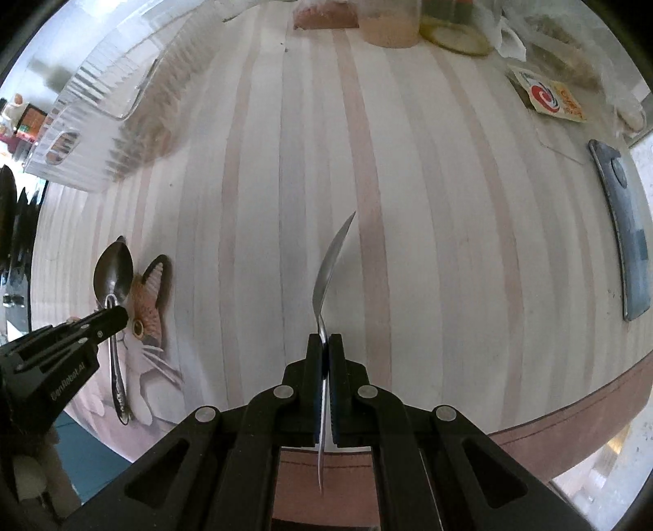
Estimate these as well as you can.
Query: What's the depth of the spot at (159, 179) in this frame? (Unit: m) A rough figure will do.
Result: 0.16 m
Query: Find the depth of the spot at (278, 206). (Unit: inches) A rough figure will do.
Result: 5 in
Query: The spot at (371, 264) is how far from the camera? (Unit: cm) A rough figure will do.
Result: 13 cm
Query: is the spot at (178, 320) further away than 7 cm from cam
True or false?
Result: true
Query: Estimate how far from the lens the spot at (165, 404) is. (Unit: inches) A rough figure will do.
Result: 6 in
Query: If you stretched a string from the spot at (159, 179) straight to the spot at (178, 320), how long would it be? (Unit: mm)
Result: 113 mm
